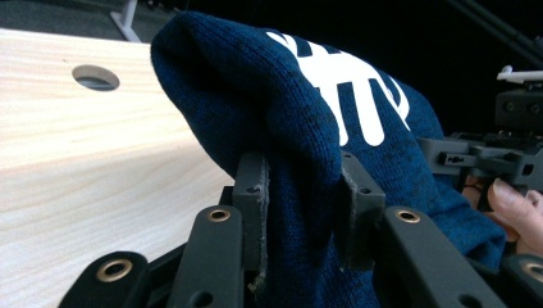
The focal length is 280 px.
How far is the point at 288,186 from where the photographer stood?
3.63 inches

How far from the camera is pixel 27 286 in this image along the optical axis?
18.3cm

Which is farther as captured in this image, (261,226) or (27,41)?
(27,41)

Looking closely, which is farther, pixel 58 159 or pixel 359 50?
pixel 359 50

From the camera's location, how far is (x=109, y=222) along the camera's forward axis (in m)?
0.24

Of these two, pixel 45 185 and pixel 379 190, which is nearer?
pixel 379 190

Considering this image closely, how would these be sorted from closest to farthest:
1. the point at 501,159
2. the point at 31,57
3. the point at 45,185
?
the point at 501,159, the point at 45,185, the point at 31,57

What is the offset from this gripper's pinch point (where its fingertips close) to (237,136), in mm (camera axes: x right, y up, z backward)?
(-22, 14, 14)

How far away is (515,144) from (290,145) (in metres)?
0.22

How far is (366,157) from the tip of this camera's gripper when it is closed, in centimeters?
4.7

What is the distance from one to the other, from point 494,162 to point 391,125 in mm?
88

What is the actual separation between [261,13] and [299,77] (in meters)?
1.50

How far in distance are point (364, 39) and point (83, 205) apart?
118.5cm

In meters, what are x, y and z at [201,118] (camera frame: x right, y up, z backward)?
(-0.025, 0.013, -0.099)

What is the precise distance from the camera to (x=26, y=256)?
193mm

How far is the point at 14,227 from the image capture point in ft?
0.66

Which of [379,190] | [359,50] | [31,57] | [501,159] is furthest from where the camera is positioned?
[359,50]

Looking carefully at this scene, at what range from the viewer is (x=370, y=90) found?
162 millimetres

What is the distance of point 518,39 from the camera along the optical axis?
0.83 meters

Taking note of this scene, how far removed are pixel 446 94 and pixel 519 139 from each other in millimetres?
933

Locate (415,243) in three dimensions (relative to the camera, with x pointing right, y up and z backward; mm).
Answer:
(30, -19, -58)

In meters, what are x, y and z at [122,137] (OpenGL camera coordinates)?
(-0.162, 0.018, -0.300)

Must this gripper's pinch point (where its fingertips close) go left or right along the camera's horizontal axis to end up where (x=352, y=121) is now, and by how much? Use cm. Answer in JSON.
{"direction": "right", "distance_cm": 3.2}

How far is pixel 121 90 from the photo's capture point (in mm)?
347

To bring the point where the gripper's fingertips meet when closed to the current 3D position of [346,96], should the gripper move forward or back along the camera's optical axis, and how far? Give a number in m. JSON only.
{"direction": "forward", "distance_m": 0.031}

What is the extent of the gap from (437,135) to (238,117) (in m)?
0.17

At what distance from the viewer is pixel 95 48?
1.234ft
